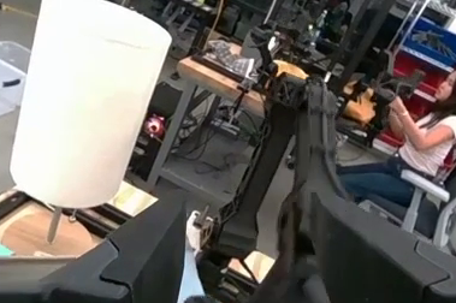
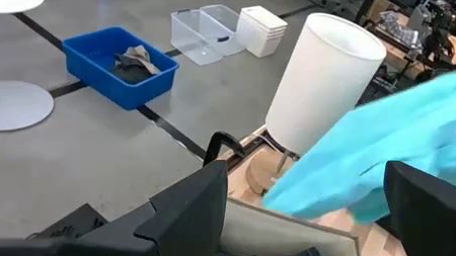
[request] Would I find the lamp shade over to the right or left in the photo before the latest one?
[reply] left
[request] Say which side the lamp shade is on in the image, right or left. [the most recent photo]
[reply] right
